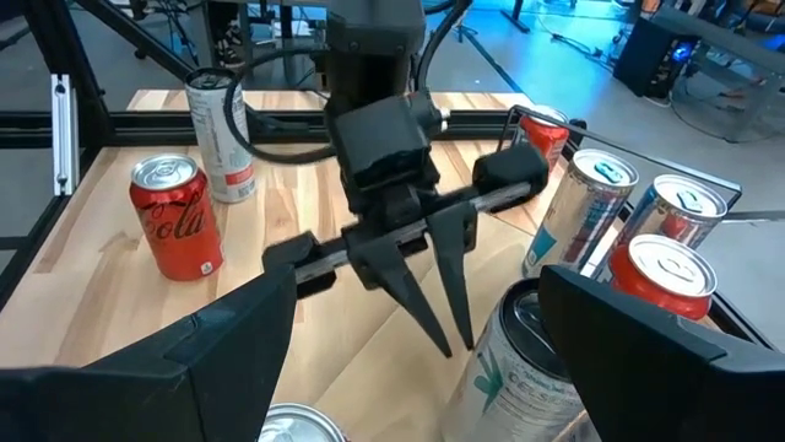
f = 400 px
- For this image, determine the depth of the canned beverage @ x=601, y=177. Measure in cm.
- 31.3 cm.
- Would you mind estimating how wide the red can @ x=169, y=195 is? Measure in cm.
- I'd say 6.3 cm.
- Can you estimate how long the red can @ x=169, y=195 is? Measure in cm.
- 12.7 cm or so.
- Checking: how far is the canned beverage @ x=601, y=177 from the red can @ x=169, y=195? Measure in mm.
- Roughly 357 mm in a straight line.
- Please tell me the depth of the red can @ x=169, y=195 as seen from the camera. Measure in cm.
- The depth is 34.0 cm.
